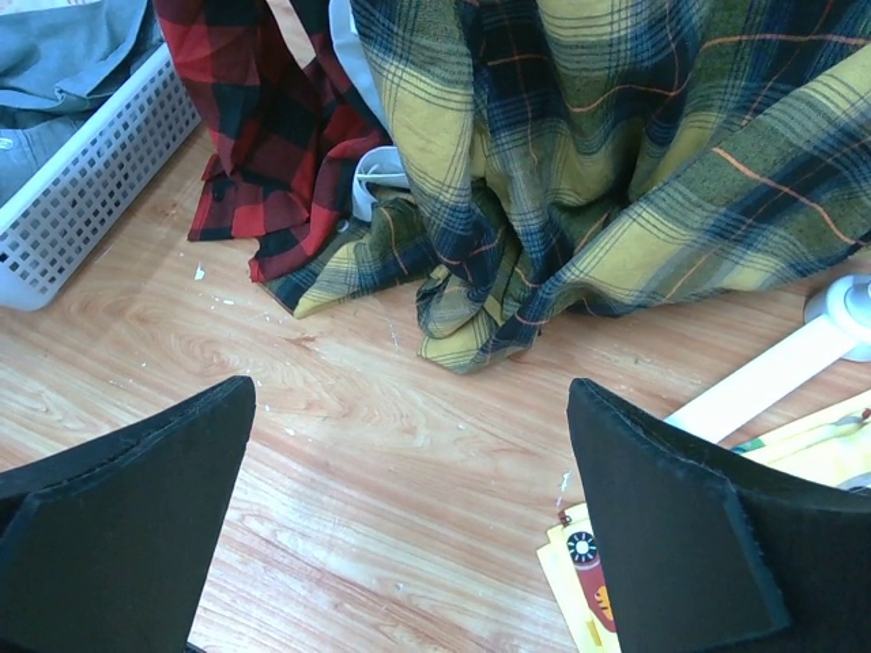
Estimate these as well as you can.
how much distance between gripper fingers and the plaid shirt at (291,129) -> 13.1 inches in a straight line.
